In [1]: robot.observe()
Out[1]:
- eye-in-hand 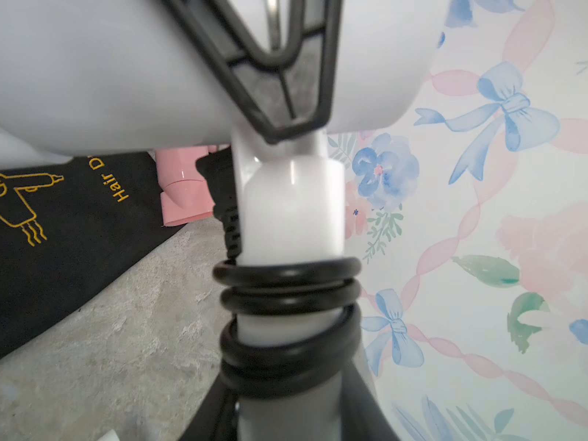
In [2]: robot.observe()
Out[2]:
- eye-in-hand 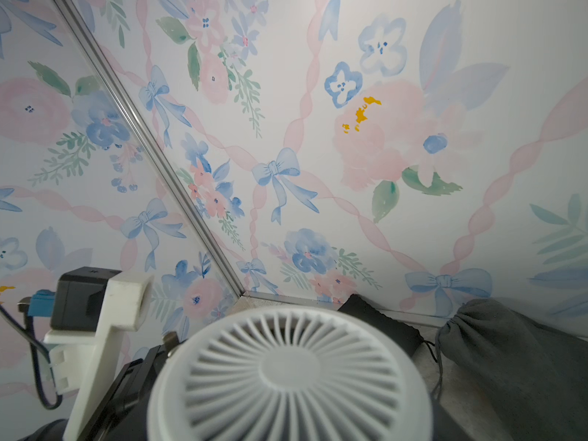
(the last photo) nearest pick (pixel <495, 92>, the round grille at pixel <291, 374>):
the round grille at pixel <291, 374>
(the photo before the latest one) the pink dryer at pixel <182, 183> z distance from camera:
285 millimeters
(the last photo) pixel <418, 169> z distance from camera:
377 millimeters
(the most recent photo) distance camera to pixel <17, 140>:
574 millimeters
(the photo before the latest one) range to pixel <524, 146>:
379 millimeters
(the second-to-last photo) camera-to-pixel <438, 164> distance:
449 millimeters
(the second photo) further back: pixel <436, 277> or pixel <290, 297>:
pixel <290, 297>
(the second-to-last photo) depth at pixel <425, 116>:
469 millimeters
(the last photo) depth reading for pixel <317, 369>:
69 millimeters
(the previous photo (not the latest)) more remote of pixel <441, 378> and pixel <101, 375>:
pixel <441, 378>
